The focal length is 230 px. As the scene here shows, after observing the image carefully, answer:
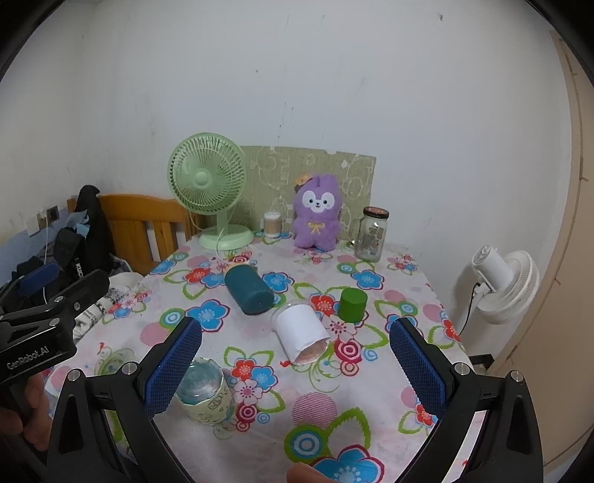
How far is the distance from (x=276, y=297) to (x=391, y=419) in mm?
316

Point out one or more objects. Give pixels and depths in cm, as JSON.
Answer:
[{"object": "white cup", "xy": [302, 331], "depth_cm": 30.0}]

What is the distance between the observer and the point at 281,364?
1.019 feet

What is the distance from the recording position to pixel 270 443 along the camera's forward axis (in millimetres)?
198

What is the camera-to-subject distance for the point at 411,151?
1.963 ft

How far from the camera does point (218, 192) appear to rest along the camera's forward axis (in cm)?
53.0

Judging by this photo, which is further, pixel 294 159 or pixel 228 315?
pixel 294 159

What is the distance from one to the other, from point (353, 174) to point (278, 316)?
1.693 ft

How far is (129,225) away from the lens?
2.613 ft

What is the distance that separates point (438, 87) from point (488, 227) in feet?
1.786

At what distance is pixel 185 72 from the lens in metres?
0.540

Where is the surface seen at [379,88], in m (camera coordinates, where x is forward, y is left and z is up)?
(0.525, -0.256, 0.505)

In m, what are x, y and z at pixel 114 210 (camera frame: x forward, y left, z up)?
(0.768, 0.802, 0.193)

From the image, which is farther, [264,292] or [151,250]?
[151,250]

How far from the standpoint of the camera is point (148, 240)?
0.846m

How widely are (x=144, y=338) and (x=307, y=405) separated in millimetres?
289

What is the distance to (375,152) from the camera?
620 millimetres

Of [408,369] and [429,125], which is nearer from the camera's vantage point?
[408,369]
